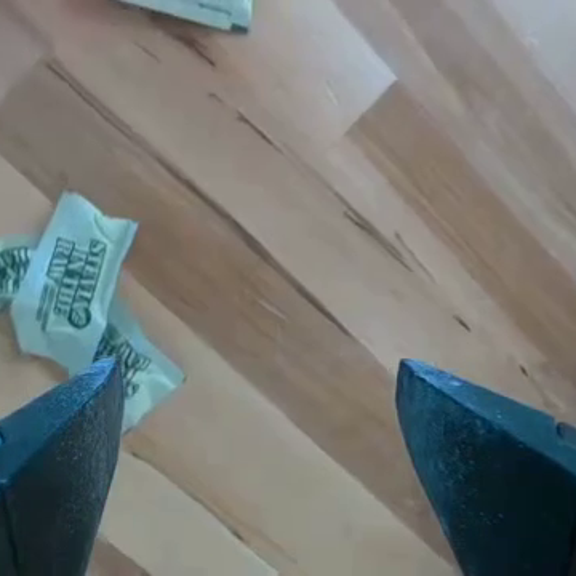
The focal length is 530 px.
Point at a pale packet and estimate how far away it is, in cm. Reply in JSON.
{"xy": [66, 295], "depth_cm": 19.1}
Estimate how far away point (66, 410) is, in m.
0.081
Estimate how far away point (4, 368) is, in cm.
20.0
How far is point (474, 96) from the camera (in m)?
0.217
